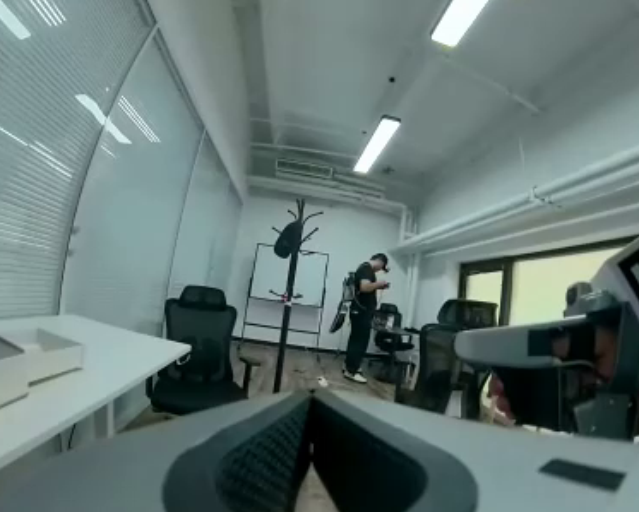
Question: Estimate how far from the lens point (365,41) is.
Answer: About 196.9 centimeters.

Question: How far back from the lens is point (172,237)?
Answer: About 180.9 centimeters.

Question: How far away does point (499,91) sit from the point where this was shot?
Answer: About 208.1 centimeters.

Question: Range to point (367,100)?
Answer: About 276.9 centimeters.

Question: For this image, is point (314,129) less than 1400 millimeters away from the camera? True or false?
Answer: False.

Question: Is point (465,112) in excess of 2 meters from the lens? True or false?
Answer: True.

